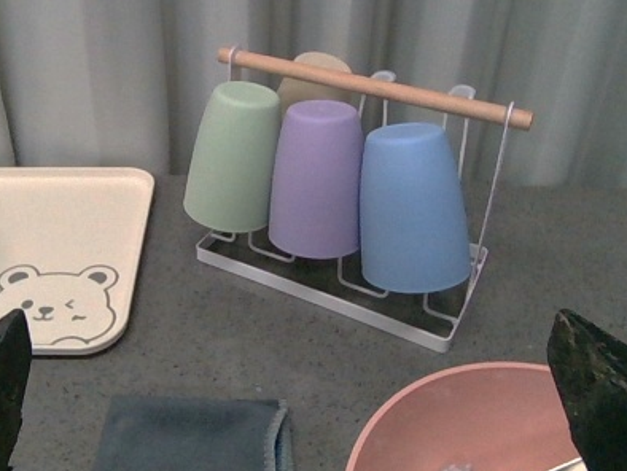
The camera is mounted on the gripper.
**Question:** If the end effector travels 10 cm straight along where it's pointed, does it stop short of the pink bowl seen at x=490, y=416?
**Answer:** Yes

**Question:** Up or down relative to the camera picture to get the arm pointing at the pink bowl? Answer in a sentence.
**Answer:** Seen from the hand camera, aiming at the pink bowl calls for a shift down.

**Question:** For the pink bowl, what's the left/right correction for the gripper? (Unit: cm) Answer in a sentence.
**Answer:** With respect to the gripper tips, the lateral displacement of the pink bowl is 13.4 cm right.

